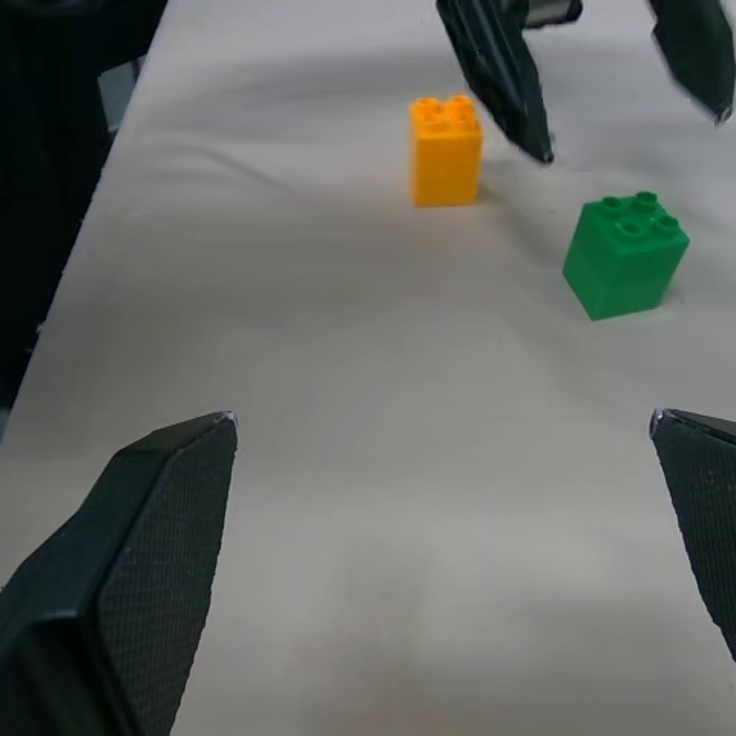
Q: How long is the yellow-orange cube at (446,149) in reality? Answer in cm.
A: Estimated 4.6 centimeters.
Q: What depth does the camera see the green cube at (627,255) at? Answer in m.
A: It's about 0.221 meters away.
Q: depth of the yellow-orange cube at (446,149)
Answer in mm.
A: 267 millimeters, roughly.
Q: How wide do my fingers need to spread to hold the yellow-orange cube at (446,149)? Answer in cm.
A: My estimate is 3.2 centimeters.
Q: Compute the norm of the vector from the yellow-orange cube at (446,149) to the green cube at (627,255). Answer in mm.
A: I'd say 95 millimeters.
